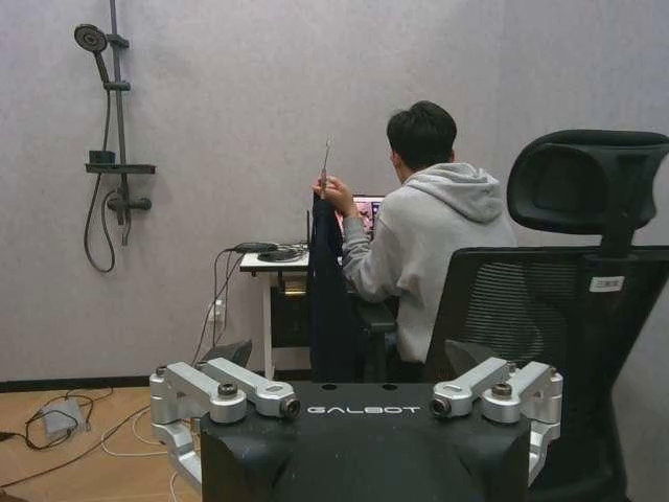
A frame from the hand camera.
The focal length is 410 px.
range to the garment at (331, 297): 1.13m.
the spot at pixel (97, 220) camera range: 1.99m.
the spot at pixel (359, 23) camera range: 1.97m.
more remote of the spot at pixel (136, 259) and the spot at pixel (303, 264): The spot at pixel (136, 259).
